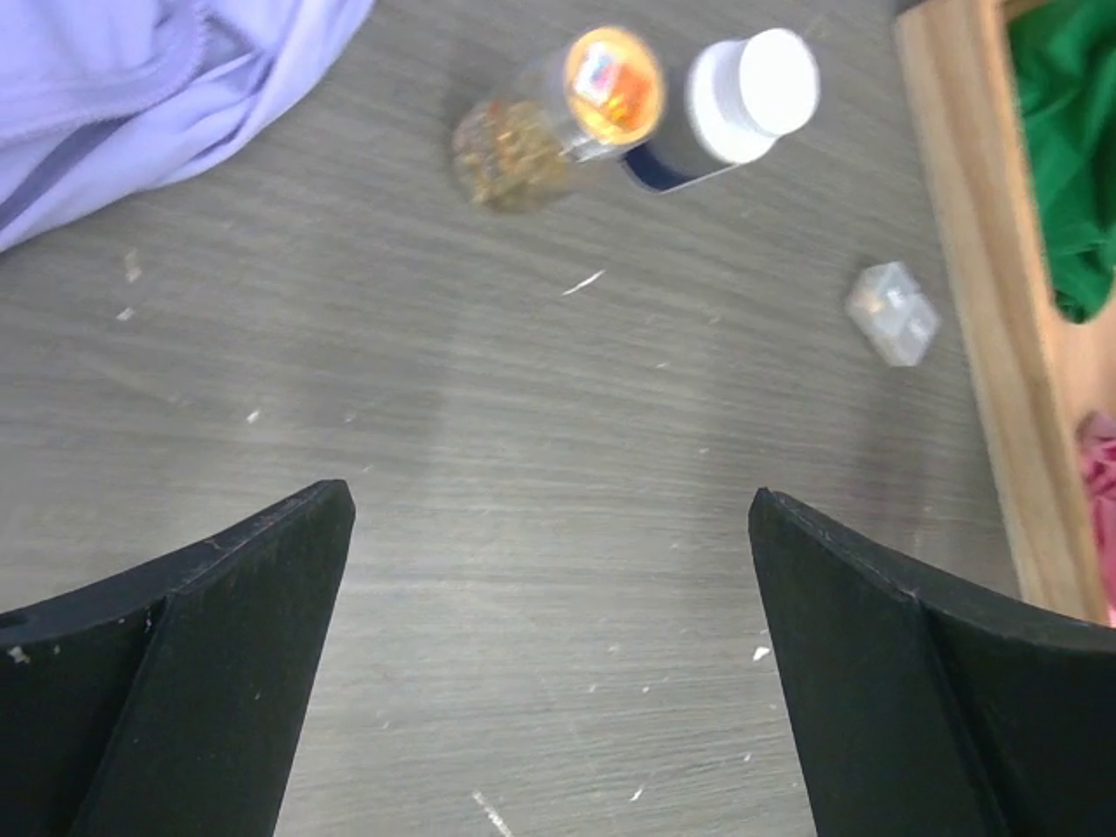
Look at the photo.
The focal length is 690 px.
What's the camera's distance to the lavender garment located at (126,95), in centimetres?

22.0cm

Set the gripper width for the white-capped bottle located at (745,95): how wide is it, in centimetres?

4.6cm

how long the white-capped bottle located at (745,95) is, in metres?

0.090m

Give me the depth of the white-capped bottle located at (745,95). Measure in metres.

0.260m

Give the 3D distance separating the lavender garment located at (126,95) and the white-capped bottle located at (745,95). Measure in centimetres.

21.7cm

